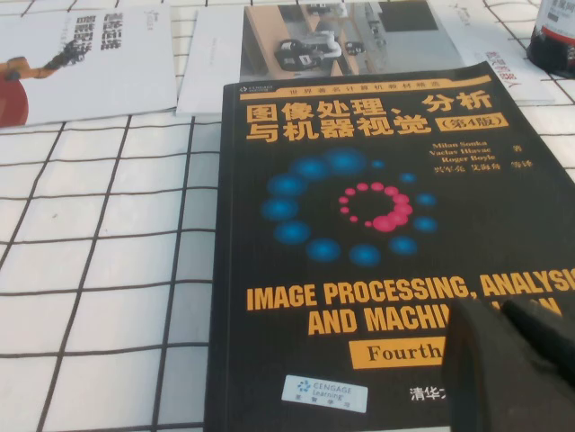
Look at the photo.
Prompt: Point to a textbook.
Response: <359, 226>

